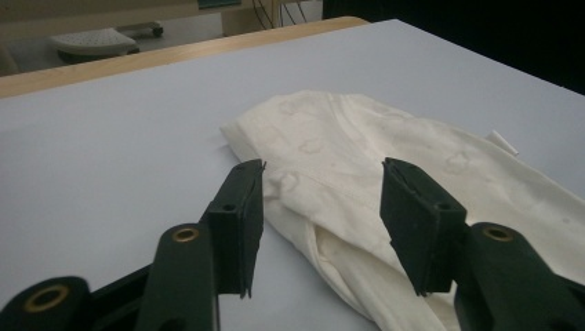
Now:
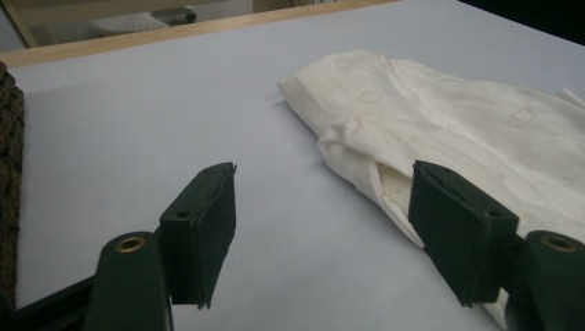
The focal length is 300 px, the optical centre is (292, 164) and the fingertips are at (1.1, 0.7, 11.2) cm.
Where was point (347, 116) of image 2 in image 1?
[285, 170]
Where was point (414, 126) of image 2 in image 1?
[352, 180]
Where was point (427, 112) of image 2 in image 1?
[372, 155]
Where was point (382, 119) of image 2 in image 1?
[321, 173]
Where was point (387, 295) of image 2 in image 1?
out of view
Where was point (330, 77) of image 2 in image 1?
[272, 124]
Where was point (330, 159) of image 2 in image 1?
[270, 214]
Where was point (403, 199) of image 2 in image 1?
[340, 261]
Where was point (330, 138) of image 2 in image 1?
[268, 194]
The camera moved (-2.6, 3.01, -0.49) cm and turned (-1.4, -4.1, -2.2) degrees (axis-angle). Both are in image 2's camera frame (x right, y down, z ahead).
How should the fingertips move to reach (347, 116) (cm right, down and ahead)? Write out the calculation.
Match in image 1: (285, 170)
Lens distortion: small
With the camera's turn undone = (285, 170) rotated by (1.4, 4.1, 2.2) degrees = (306, 163)
Disparity in y = 163 - 116 = 47 px
Pixels from centre = 163 - 164 = -1 px
Depth = (focal length * move down - pixels from centre * move ahead) / disparity = (300 * 3.01 - (-1) * (-0.49)) / 47 = (903 - 0.49) / 47 = 902.51 / 47 = 19.2 cm
Right of the camera = (x - centre x) * depth / focal length = (347 - 292) * 19.2 / 300 = 3.5 cm
Down from the camera = (y - centre y) * depth / focal length = (116 - 164) * 19.2 / 300 = -3.1 cm
From the fingertips = (right, down, depth) - fingertips = (3.5, -3.1, 19.2) - (1.1, 0.7, 11.2) = (2.4, -3.8, 8.0) cm
Between the fingers? no
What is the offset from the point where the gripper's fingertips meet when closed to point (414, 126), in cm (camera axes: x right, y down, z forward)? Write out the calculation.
Match in image 1: (352, 180)
Lens distortion: small
With the camera's turn undone = (352, 180) rotated by (1.4, 4.1, 2.2) degrees = (374, 176)
Disparity in y = 176 - 126 = 50 px
Pixels from centre = 176 - 164 = 12 px
Depth = (focal length * move down - pixels from centre * move ahead) / disparity = (300 * 3.01 - 12 * (-0.49)) / 50 = (903 - (-5.88)) / 50 = 908.88 / 50 = 18.2 cm
Right of the camera = (x - centre x) * depth / focal length = (414 - 292) * 18.2 / 300 = 7.4 cm
Down from the camera = (y - centre y) * depth / focal length = (126 - 164) * 18.2 / 300 = -2.3 cm
From the fingertips = (right, down, depth) - fingertips = (7.4, -2.3, 18.2) - (1.1, 0.7, 11.2) = (6.3, -3.0, 7.0) cm
Between the fingers? no
